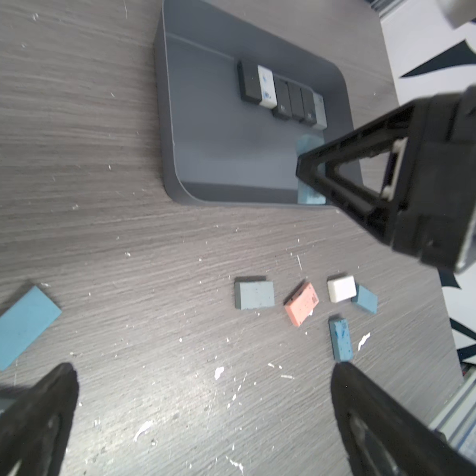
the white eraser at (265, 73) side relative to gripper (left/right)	Right
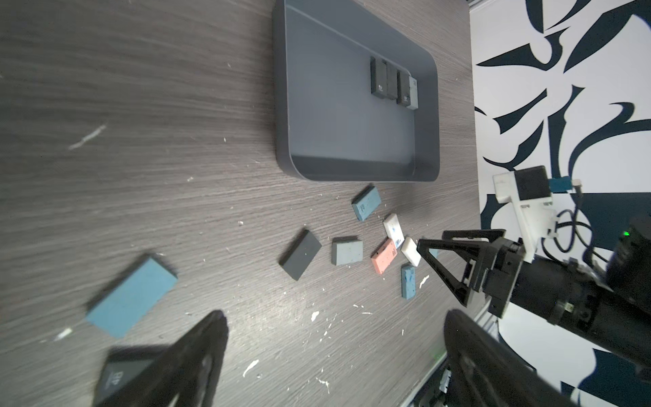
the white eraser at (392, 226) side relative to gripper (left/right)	Right
